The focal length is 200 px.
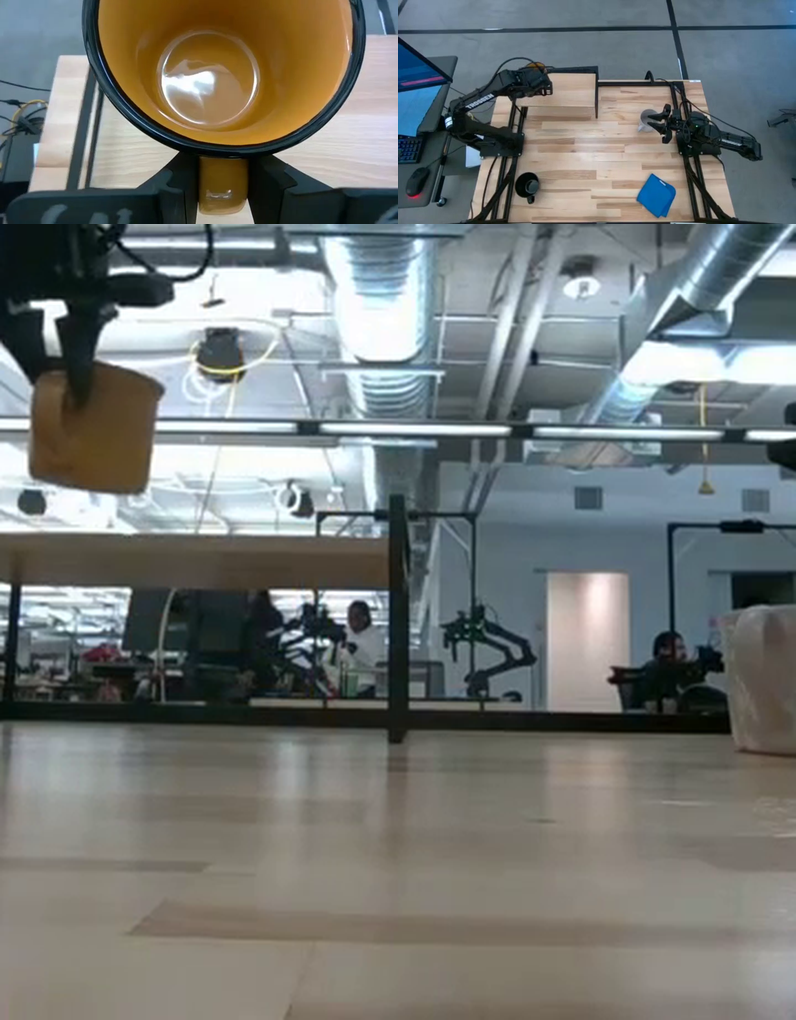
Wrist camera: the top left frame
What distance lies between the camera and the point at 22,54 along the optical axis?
1.23 m

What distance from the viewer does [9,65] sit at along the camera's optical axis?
3.981 feet

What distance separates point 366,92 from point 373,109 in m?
0.02

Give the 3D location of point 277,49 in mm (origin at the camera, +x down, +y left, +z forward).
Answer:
(-36, -45, 116)

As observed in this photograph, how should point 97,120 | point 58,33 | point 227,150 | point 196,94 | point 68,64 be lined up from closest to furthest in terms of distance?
1. point 227,150
2. point 196,94
3. point 97,120
4. point 68,64
5. point 58,33

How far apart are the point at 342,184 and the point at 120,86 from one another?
24.1 cm

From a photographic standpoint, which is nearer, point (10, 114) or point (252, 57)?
point (252, 57)

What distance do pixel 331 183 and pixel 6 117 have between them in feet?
5.00

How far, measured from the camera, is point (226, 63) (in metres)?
0.13

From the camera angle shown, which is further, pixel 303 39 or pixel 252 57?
pixel 252 57

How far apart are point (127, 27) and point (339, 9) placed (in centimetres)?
9.7

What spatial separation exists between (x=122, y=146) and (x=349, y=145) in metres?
0.26

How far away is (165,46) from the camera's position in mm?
130

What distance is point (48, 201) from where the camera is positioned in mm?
35

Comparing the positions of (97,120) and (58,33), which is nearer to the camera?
(97,120)

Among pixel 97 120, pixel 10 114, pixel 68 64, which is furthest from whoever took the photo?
pixel 10 114

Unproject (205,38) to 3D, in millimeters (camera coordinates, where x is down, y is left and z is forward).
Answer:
(-48, -4, 132)

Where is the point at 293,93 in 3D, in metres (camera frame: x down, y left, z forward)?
(-0.010, -0.048, 0.103)

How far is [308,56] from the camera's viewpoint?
0.10 metres

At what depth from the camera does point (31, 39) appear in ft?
4.12

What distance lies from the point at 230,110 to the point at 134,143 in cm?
14.9

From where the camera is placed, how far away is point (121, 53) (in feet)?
0.31

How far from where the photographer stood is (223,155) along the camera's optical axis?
2.72 inches
